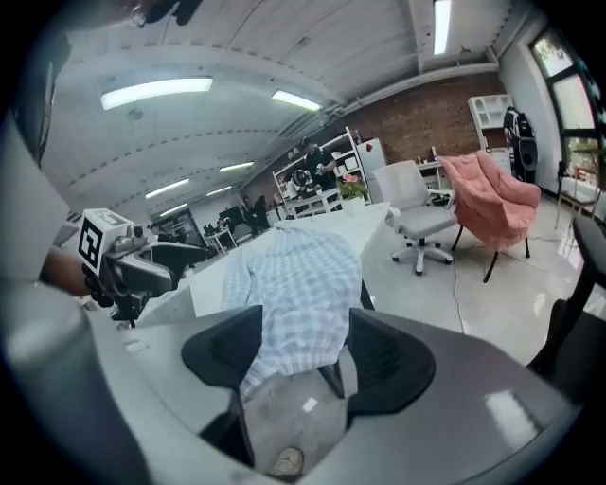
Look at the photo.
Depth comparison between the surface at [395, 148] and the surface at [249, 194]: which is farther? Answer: The surface at [249, 194].
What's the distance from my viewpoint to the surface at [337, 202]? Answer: 2.32 m.
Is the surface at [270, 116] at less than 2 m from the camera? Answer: No.
